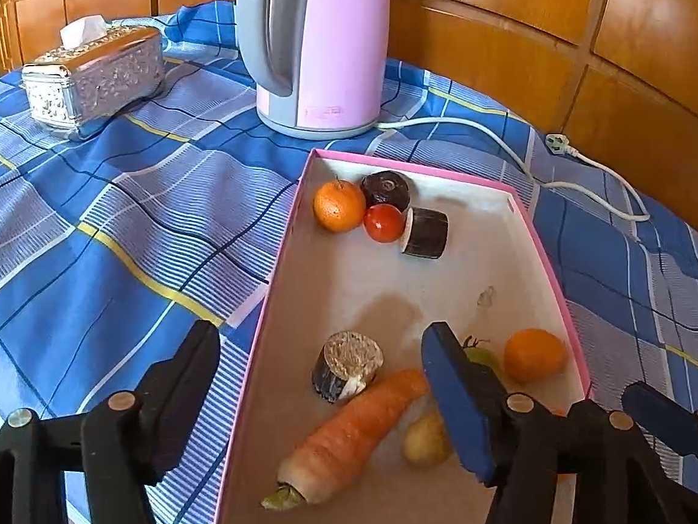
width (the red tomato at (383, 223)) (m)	0.029
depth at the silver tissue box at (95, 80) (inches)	13.5
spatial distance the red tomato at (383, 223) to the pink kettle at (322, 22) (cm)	19.1
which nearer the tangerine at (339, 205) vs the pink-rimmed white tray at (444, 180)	tangerine
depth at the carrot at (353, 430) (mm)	141
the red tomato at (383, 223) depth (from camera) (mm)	255
